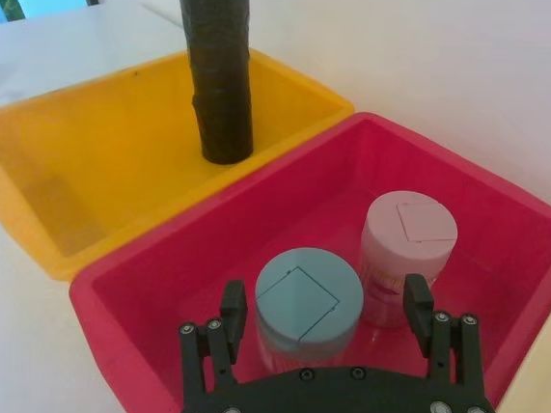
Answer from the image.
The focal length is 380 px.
### Compared to 0.1 metres, is the blue-lidded jar located at (309, 297) wider? (Y/N)
N

### how far apart the blue-lidded jar located at (309, 297) and the pink-lidded jar located at (409, 230)
(in m) Tell me briefly.
I'd say 0.069 metres.

